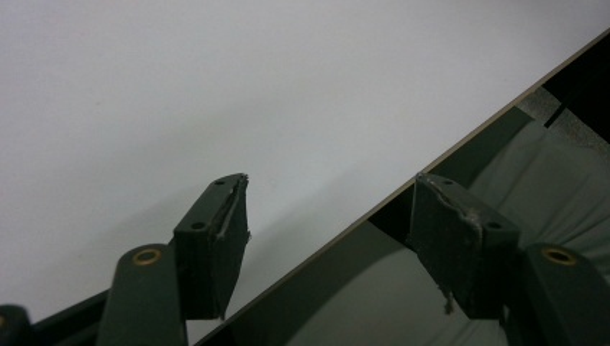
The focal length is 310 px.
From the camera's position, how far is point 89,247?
0.129 meters

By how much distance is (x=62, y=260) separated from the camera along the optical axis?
0.411 feet

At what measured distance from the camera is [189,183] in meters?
0.151

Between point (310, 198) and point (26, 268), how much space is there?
0.394ft

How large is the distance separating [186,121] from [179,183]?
0.118ft

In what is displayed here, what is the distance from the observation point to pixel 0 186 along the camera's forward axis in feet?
0.437

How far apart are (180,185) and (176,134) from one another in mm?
29

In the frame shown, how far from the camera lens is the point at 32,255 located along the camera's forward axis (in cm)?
12.4

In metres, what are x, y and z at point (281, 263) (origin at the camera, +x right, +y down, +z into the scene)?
(-0.011, 0.040, 0.141)

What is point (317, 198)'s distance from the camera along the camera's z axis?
6.27 inches

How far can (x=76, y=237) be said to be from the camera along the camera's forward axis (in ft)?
0.428

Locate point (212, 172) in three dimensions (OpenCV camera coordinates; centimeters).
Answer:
(-4.6, -0.1, 15.6)

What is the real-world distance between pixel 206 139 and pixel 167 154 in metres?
0.021

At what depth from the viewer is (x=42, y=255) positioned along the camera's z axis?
12.5cm
